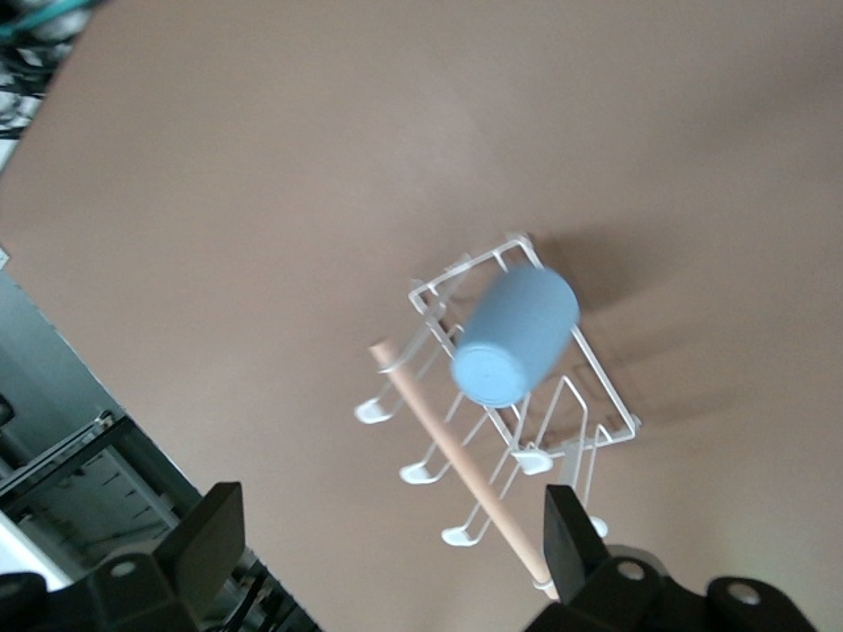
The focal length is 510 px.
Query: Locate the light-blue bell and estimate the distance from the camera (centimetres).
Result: This image doesn't seem to have a light-blue bell in it.
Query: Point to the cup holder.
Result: column 520, row 416
